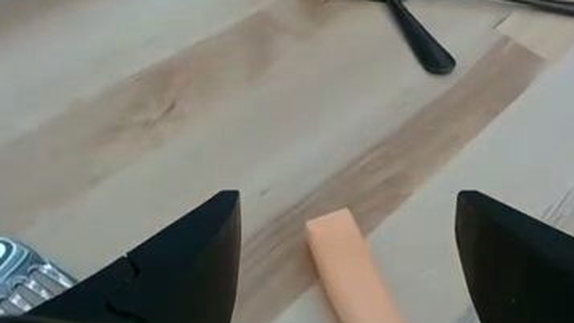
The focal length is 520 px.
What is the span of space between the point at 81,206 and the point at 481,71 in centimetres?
20.1

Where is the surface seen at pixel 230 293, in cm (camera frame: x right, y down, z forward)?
(-1.0, 2.4, 9.8)

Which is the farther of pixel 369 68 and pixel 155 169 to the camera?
pixel 369 68

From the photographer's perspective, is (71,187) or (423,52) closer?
(71,187)

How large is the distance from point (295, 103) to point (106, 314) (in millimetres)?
189

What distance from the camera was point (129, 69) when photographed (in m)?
0.250

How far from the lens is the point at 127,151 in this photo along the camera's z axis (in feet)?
0.727

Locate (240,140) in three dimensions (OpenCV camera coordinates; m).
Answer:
(-0.020, -0.009, 0.229)

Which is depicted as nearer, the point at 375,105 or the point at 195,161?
the point at 195,161

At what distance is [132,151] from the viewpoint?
0.728 ft

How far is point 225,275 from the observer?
0.306ft

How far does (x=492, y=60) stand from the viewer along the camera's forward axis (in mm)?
271

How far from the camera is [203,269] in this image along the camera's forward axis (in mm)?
80

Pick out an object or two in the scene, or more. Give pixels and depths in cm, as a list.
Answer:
- orange-handled fork (364,302): 18.0 cm

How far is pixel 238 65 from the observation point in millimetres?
256

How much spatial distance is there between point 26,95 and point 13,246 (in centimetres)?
7.8

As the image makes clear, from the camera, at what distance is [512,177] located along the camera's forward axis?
0.743 feet

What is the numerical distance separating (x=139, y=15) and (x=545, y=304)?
0.821ft
